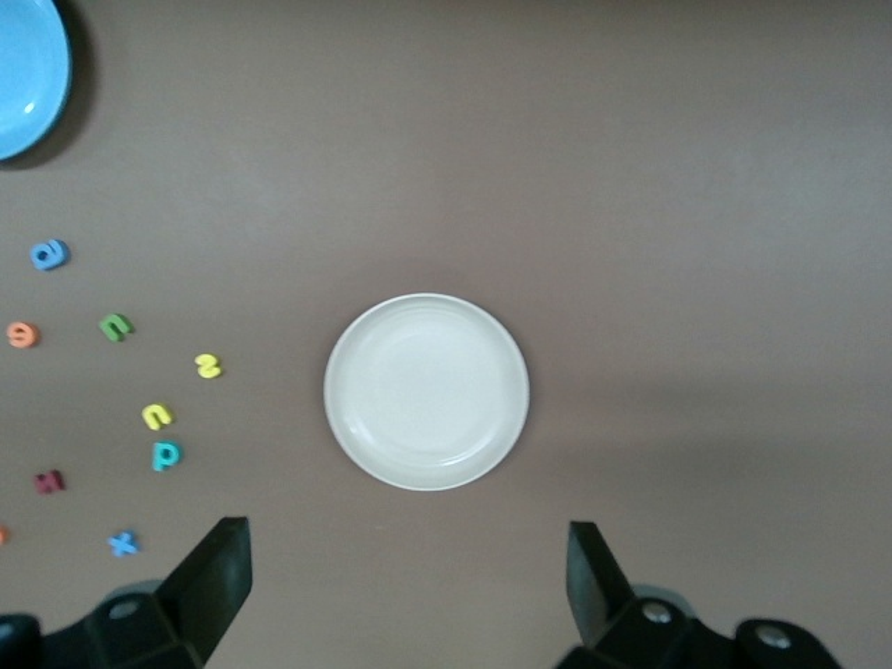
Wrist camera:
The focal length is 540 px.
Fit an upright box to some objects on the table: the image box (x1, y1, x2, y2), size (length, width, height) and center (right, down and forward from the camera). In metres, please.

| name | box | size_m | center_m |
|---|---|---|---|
| white plate | [325, 294, 530, 491] | [0.198, 0.196, 0.018] | [-0.019, 0.059, 0.545] |

